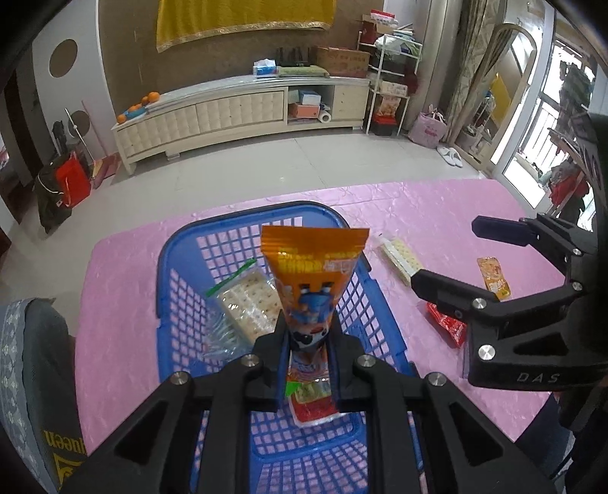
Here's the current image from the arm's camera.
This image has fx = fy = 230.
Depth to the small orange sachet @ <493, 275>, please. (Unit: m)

~0.333 metres

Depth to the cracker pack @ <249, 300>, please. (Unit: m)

~0.222 metres

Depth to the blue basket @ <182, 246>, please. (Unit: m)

~0.199 metres

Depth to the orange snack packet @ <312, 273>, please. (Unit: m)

~0.065 metres

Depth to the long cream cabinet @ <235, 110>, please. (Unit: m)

~1.140 metres

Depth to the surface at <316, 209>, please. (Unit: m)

~0.226 metres

